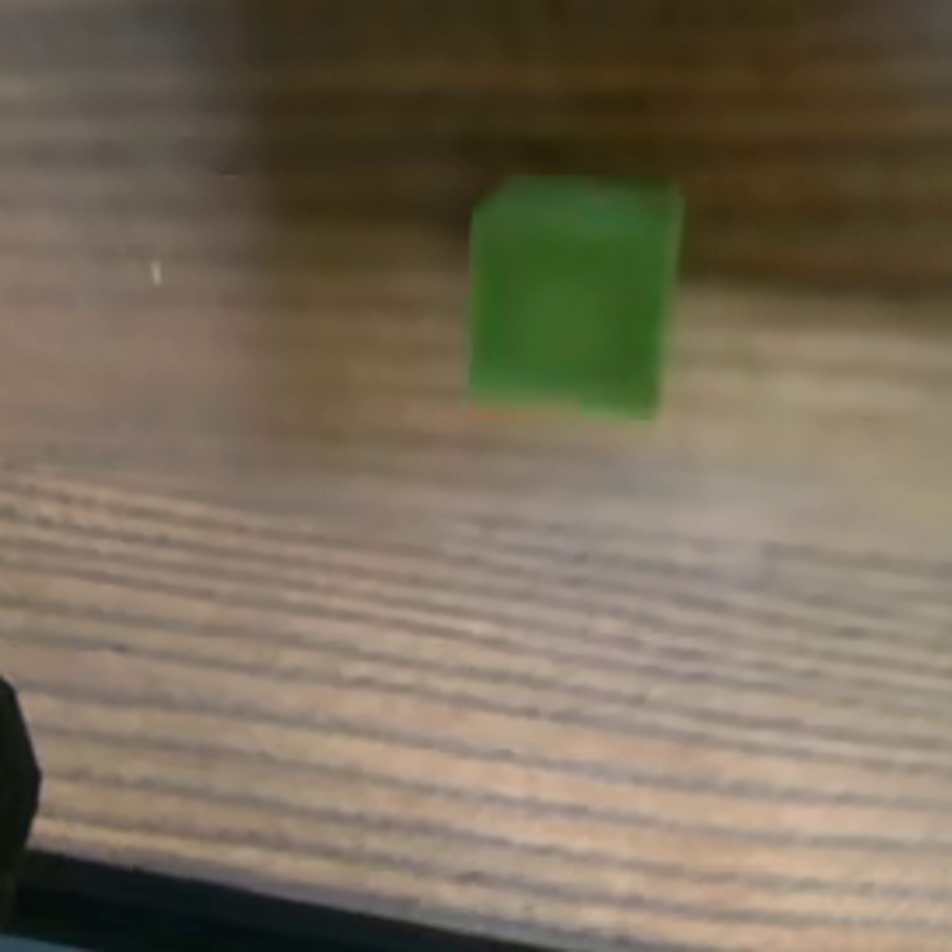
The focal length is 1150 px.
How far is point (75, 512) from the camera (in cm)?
19.6
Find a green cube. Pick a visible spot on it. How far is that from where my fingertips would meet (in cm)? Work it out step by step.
Where the fingertips would meet: pixel (578, 742), depth ~ 9.9 cm
Green cube: pixel (575, 239), depth ~ 14.2 cm
Ahead = object depth - fingertip depth = 14.2 - 9.9 = 4.3 cm
Right of the fingertips ~ 0.0 cm
Down from the fingertips ~ -4.9 cm
Straight-line distance = sqrt(ahead**2 + right**2 + down**2) = sqrt(4.3**2 + 0.0**2 + (-4.9)**2) = 6.5 cm
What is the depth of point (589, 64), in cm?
16.1
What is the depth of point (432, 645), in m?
0.197
